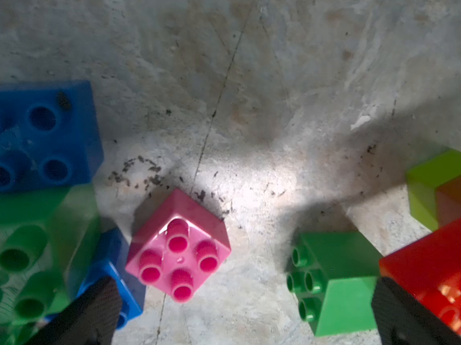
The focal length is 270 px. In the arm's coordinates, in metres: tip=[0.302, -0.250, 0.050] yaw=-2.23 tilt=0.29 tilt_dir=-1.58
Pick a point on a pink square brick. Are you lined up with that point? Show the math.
Pink square brick: pixel (179, 244)
Where the gripper would land: (225, 211)
Gap right in the picture ~ -0.022 m
Gap up in the picture ~ 0.001 m
Picture right, in the arm's axes = (cos(yaw), sin(yaw)) = (cos(-2.23), sin(-2.23)) = (-0.612, -0.790)
Picture up, in the arm's axes = (-sin(yaw), cos(yaw)) = (0.790, -0.612)
Move = gap right * picture right + gap up * picture up = -0.022 * (-0.612, -0.790) + 0.001 * (0.790, -0.612) = (0.014, 0.017) m
Goal = tip + move = (0.302, -0.250) + (0.014, 0.017) = (0.316, -0.233) m
Distance to move = sqrt(0.014**2 + 0.017**2) = 0.022 m
Lined up (within 0.02 m)? 0.022 >= 0.02, so no
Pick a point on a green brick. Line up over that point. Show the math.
Green brick: pixel (331, 280)
Where the gripper would land: (225, 211)
Gap right in the picture ~ 0.044 m
Gap up in the picture ~ -0.021 m
Picture right, in the arm's axes = (cos(yaw), sin(yaw)) = (cos(-2.23), sin(-2.23)) = (-0.612, -0.790)
Picture up, in the arm's axes = (-sin(yaw), cos(yaw)) = (0.790, -0.612)
Move = gap right * picture right + gap up * picture up = 0.044 * (-0.612, -0.790) + (-0.021) * (0.790, -0.612) = (-0.044, -0.022) m
Goal = tip + move = (0.302, -0.250) + (-0.044, -0.022) = (0.258, -0.272) m
Distance to move = sqrt((-0.044)**2 + (-0.022)**2) = 0.049 m
Lined up before the move (within 0.02 m)? 0.049 >= 0.02, so no
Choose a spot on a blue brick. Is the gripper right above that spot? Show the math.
Blue brick: pixel (30, 125)
Where the gripper would land: (225, 211)
Gap right in the picture ~ -0.064 m
Gap up in the picture ~ 0.054 m
Picture right, in the arm's axes = (cos(yaw), sin(yaw)) = (cos(-2.23), sin(-2.23)) = (-0.612, -0.790)
Picture up, in the arm's axes = (-sin(yaw), cos(yaw)) = (0.790, -0.612)
Move = gap right * picture right + gap up * picture up = -0.064 * (-0.612, -0.790) + 0.054 * (0.790, -0.612) = (0.082, 0.018) m
Goal = tip + move = (0.302, -0.250) + (0.082, 0.018) = (0.384, -0.232) m
Distance to move = sqrt(0.082**2 + 0.018**2) = 0.084 m
Lined up (within 0.02 m)? 0.084 >= 0.02, so no
